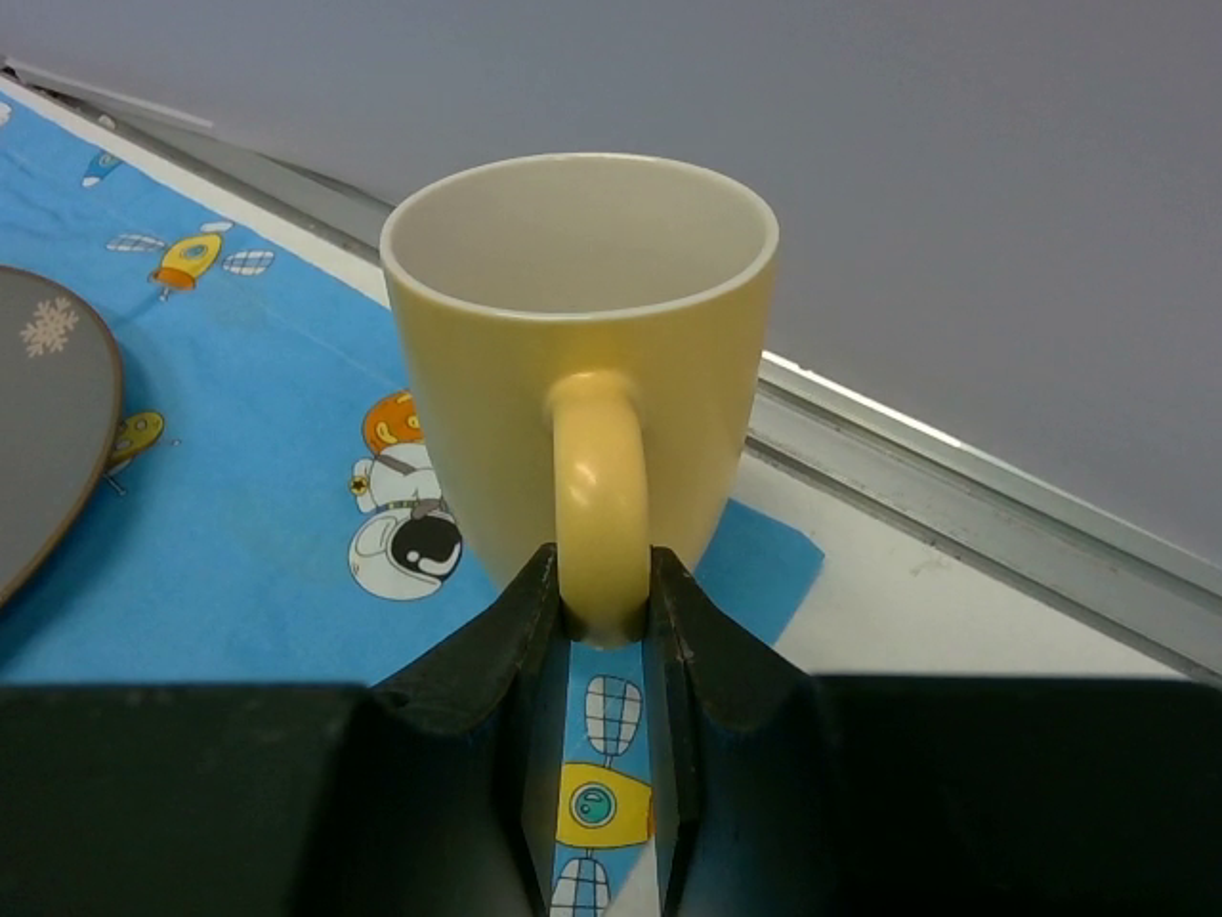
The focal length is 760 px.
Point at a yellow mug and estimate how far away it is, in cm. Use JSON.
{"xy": [579, 295], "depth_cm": 18.9}
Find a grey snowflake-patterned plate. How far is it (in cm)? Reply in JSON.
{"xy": [62, 371], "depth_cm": 26.7}
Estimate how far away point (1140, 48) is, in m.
0.155
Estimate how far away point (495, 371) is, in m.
0.131
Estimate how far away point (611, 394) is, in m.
0.127
